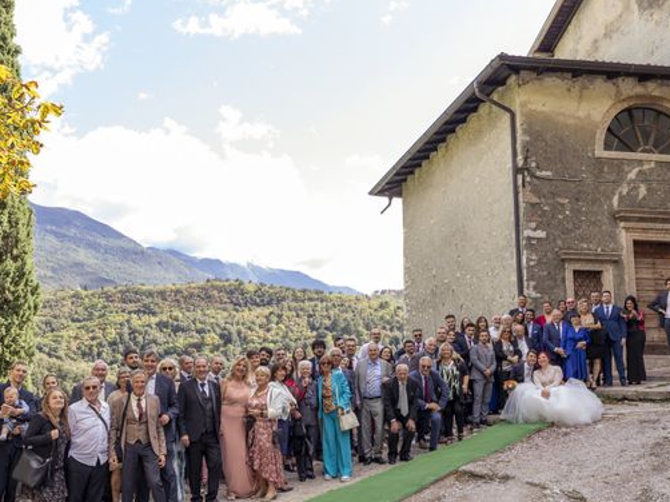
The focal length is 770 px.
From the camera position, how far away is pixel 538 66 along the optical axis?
1458 cm

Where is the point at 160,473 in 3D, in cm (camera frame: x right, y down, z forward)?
(-198, 253, 875)

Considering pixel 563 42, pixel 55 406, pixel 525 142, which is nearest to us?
pixel 55 406

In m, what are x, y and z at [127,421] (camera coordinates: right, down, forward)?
(-2.28, 1.87, 8.46)

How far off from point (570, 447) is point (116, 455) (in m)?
5.35

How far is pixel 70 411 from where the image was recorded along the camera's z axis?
8199 millimetres

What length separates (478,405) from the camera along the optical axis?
11.7 metres

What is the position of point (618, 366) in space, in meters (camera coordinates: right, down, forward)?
(4.61, 1.88, 12.43)

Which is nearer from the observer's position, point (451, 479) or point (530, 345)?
point (451, 479)

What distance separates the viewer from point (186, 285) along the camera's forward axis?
5508 centimetres

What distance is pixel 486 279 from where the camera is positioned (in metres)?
16.2

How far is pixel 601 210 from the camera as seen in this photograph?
49.4 feet

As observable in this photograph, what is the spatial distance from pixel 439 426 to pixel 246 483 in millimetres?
3042

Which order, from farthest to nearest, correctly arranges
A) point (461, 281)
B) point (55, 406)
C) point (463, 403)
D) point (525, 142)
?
point (461, 281) → point (525, 142) → point (463, 403) → point (55, 406)

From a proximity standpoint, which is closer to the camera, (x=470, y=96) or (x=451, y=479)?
(x=451, y=479)

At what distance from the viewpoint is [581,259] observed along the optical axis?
14.8 meters

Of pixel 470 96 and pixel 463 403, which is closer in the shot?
pixel 463 403

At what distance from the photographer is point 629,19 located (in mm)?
19081

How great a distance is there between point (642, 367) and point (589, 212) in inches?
142

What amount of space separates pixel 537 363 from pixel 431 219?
8.26 m

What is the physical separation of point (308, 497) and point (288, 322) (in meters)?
37.5

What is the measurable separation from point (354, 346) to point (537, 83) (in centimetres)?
666

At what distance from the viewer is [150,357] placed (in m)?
9.35
